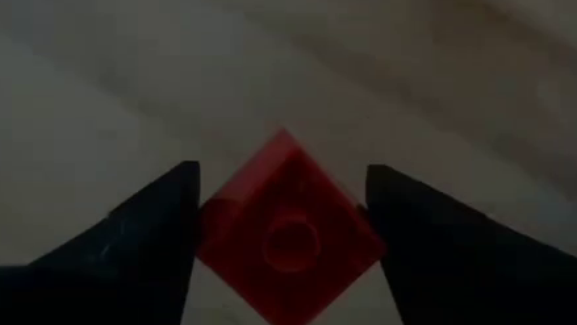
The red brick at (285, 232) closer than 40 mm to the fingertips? Yes
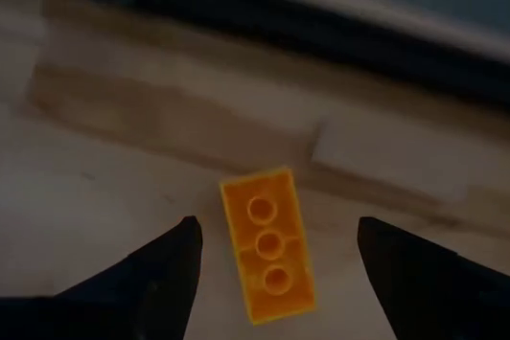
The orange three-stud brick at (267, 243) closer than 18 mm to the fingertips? No
